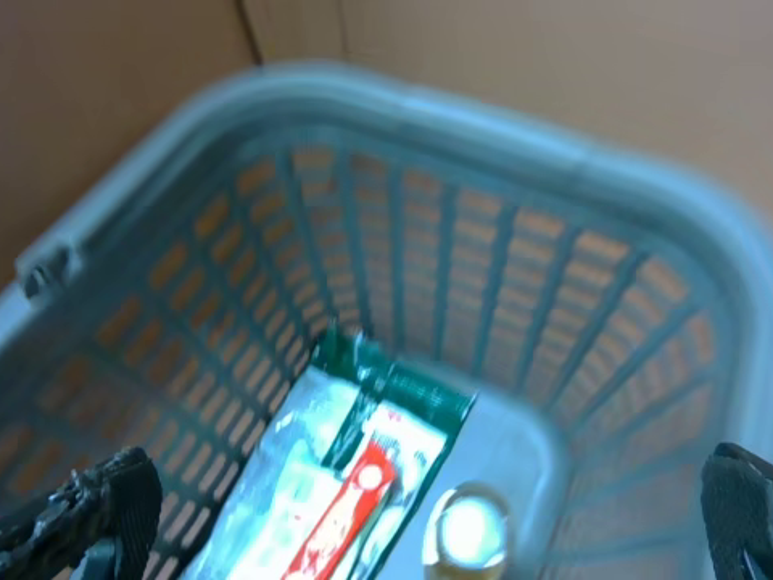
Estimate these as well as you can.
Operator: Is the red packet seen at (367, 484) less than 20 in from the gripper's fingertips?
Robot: yep
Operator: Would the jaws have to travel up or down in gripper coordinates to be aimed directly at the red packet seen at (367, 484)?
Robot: down
